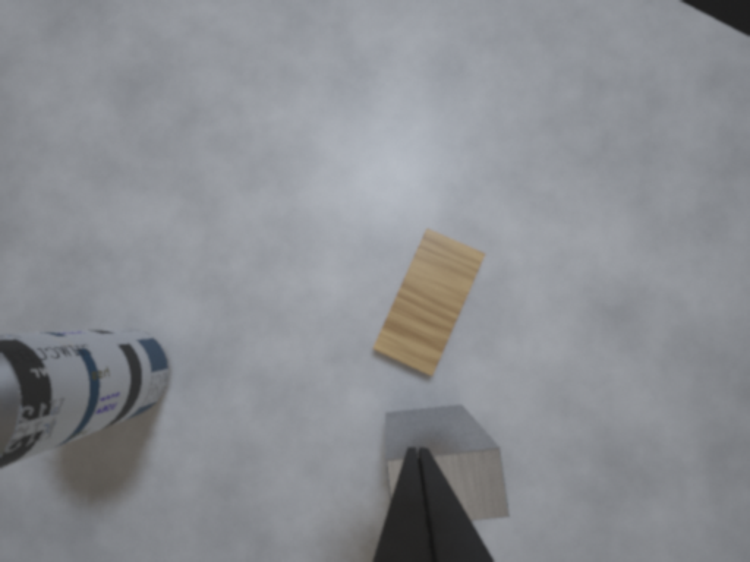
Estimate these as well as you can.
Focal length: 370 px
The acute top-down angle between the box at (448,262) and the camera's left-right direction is 66 deg.
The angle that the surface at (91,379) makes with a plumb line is 0 deg.
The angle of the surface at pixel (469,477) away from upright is 90 deg.
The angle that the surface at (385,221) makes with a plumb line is 90 deg.
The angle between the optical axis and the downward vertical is 6 deg.
